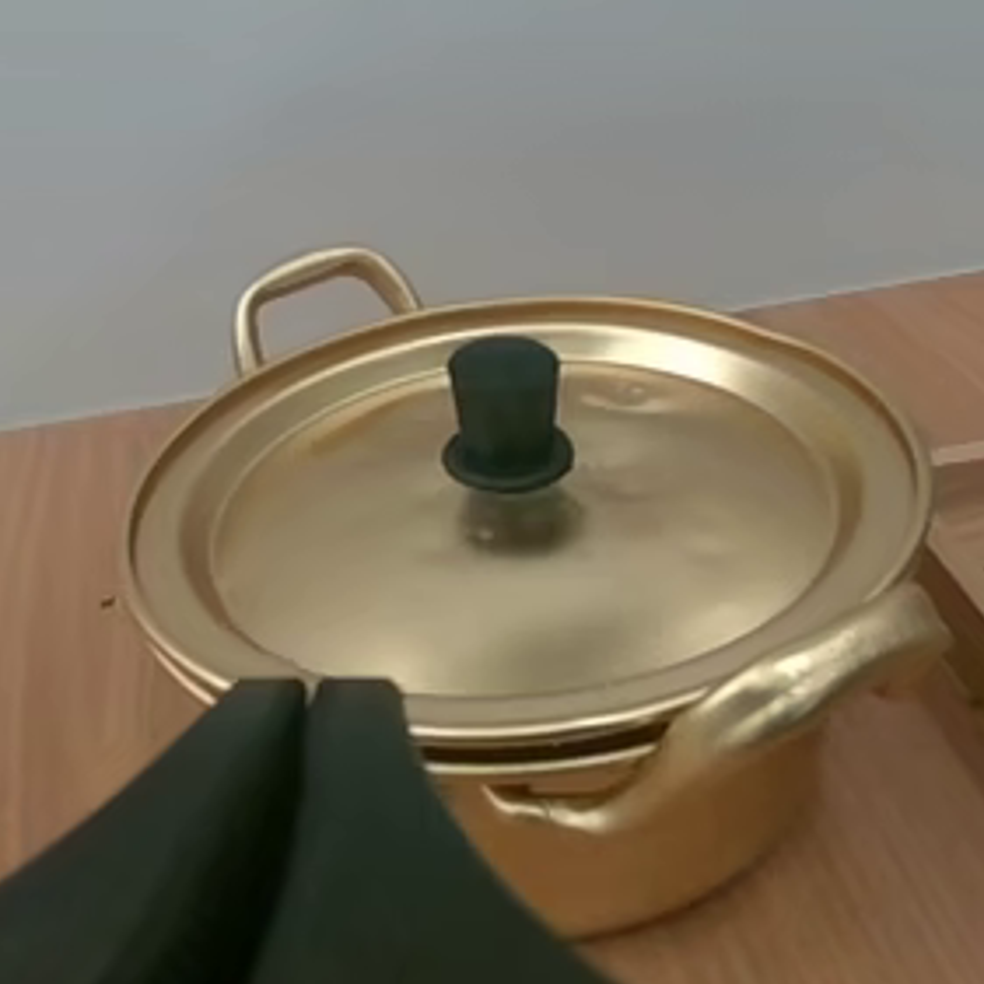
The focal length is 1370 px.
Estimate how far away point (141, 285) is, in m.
0.477
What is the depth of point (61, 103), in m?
0.442
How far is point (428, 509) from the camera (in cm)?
28.5
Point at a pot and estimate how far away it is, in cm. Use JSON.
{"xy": [618, 527], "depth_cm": 27.4}
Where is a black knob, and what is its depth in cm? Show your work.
Position in the image: (509, 446)
Edge pixels: (509, 337), (509, 492)
Size in pixels = 492 − 337 = 155 px
Actual size ≈ 3.2 cm
Distance = focal length × actual size / size in pixels = 1370 × 3.2 / 155 = 28.3 cm
